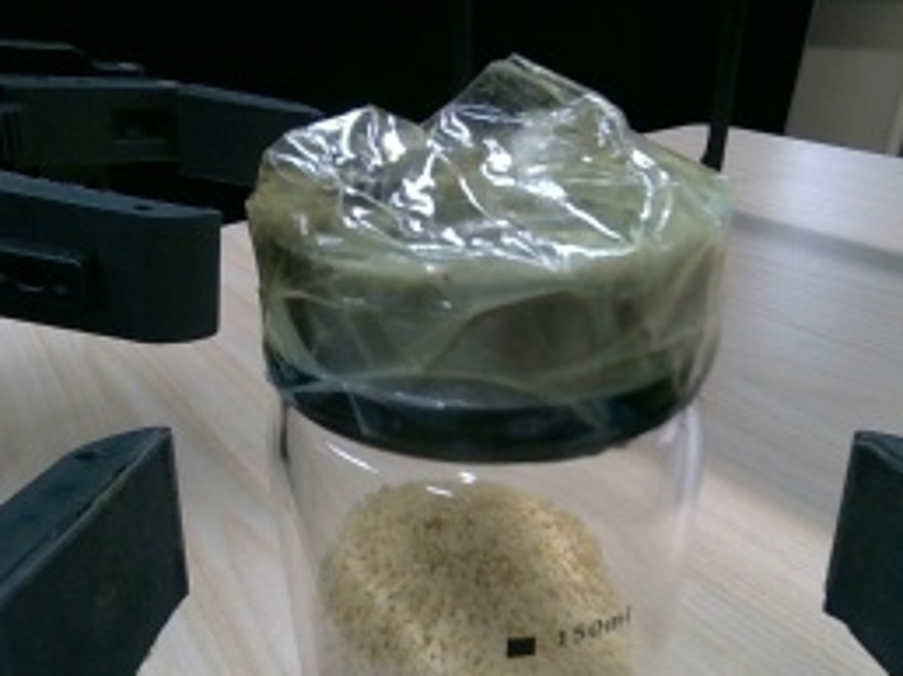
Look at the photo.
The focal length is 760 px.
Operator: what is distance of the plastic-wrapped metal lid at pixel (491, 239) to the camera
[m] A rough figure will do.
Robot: Looks like 0.07 m.
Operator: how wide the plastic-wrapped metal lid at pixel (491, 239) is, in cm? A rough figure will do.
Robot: Best guess: 5 cm.
